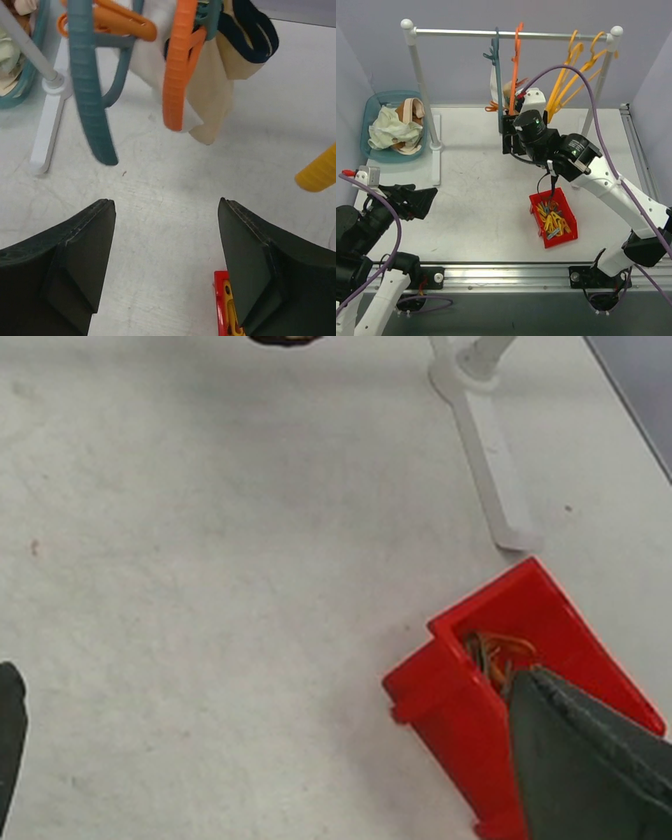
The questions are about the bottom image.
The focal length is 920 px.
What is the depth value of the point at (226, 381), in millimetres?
670 mm
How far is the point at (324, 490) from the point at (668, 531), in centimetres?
37.5 cm
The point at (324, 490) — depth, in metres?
0.663 m
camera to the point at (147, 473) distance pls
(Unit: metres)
0.589 m
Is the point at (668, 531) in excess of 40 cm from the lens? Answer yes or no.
yes
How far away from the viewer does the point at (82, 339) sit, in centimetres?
61.9 cm
